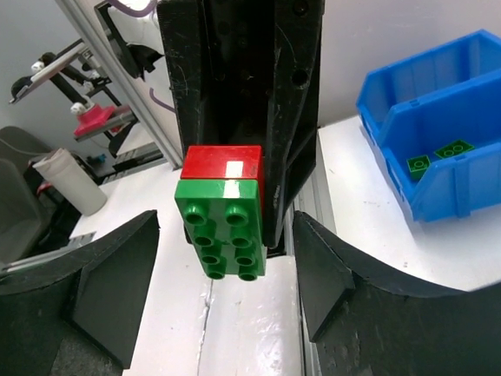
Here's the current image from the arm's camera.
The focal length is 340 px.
To focus on the green lego seen at (418, 164) instead of the green brick seen at (219, 209), should a photographer set the lens nearer or farther? Farther
If the green brick seen at (219, 209) is going to bump into the green lego seen at (418, 164) by moving sideways, it has to move which way in the picture, right or left? Right
If someone wrongly assumed the green brick seen at (219, 209) and the green lego seen at (418, 164) were equally far from the camera, would they underestimate or overestimate how big the green brick seen at (219, 209) is compared with the green lego seen at (418, 164)? Overestimate
A person facing toward the camera: which side of the green lego seen at (418, 164) is the green brick seen at (219, 209) on for them, left or right? Right
